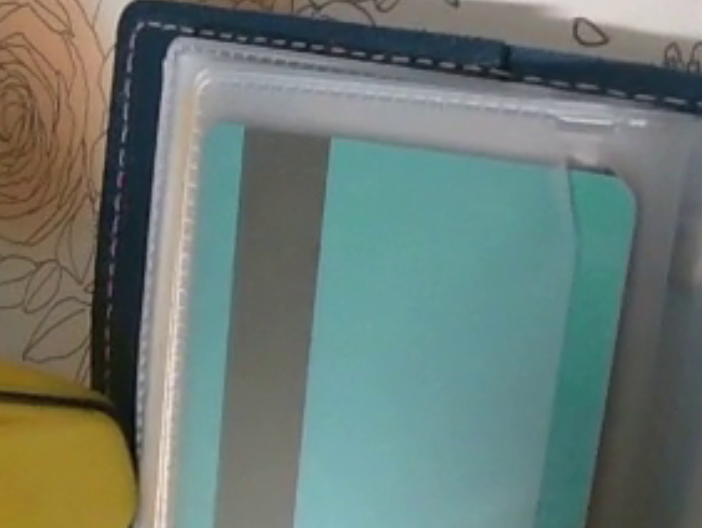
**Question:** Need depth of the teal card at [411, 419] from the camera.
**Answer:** 0.098 m.

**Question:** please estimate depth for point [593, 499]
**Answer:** 0.091 m.

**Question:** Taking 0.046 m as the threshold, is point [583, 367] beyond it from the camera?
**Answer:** Yes.

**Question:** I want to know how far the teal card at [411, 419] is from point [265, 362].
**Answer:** 0.021 m.

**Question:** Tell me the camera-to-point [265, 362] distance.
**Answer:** 0.111 m.

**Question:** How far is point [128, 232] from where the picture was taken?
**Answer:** 0.132 m.

